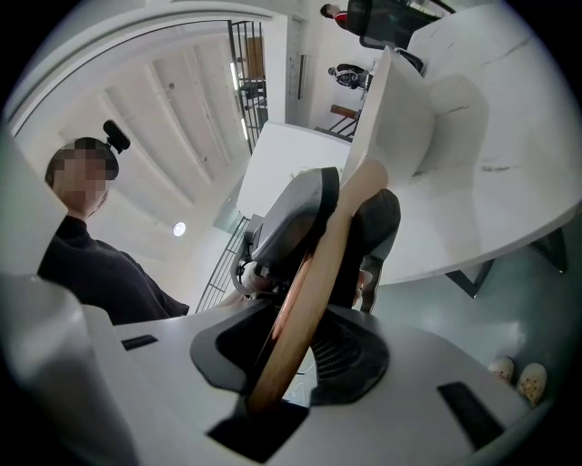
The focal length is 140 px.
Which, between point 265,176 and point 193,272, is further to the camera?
point 193,272

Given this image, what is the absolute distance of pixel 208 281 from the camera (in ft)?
14.897

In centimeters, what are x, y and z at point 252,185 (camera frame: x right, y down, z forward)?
(-102.0, -124.8, 331.9)

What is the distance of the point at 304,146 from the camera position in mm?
1883

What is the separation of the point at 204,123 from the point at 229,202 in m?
3.594

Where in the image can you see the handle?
[318,273]

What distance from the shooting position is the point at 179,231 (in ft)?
13.254

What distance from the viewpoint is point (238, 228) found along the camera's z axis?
5.585 meters

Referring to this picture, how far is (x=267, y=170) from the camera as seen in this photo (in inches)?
104.50

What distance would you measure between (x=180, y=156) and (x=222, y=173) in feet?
7.860

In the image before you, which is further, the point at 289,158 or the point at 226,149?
the point at 226,149

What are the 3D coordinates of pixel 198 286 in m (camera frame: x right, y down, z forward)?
(-3.525, 1.947, 4.430)

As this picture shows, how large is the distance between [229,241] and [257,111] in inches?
182.08

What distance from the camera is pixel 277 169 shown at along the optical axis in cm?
253.8

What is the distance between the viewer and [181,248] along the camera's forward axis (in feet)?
15.824

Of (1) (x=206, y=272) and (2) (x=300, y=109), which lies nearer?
(2) (x=300, y=109)

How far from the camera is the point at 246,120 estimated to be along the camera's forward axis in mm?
3262

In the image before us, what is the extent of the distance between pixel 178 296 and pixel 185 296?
350 mm
